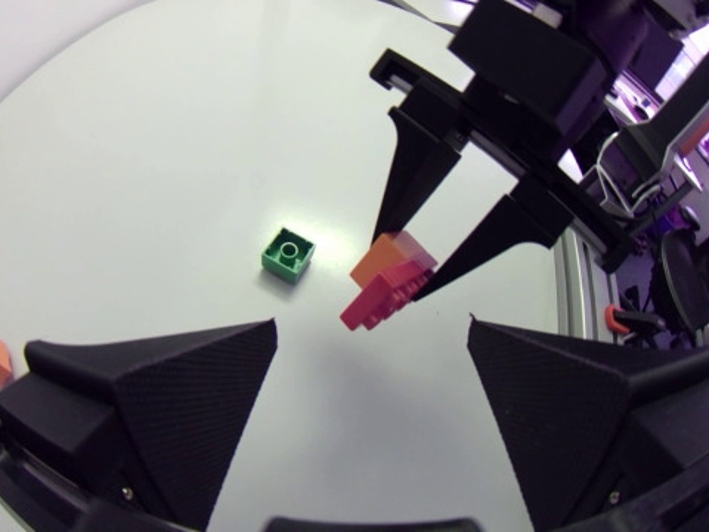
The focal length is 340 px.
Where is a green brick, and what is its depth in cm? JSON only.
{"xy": [285, 257], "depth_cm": 25.0}
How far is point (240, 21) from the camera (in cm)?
47.9
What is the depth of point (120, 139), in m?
0.283
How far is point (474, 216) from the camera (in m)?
0.366
